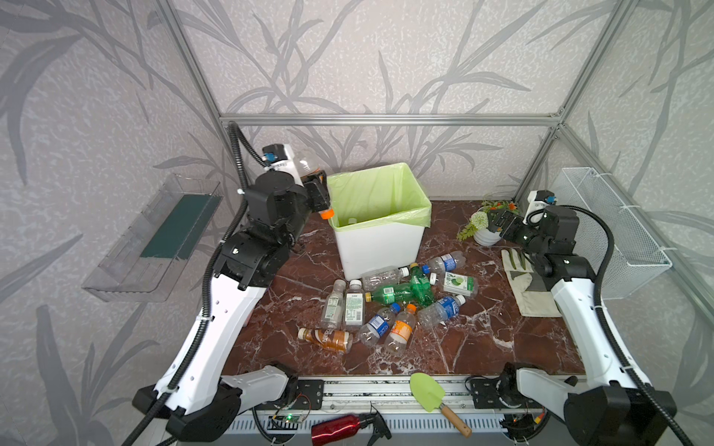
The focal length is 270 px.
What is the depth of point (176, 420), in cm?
34.9
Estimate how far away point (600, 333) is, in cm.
43.5
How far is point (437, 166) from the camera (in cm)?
116.0
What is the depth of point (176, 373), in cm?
36.5
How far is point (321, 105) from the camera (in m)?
0.953
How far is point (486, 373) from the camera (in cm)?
79.2
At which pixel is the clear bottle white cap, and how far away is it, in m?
(377, 278), 0.933 m
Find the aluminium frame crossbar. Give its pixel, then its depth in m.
(531, 119), 0.976 m
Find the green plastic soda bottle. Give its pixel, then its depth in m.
(388, 294), 0.889 m
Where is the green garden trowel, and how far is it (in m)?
(430, 393), 0.755 m
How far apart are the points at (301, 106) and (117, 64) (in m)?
0.473
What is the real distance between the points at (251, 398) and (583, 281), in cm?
66.6
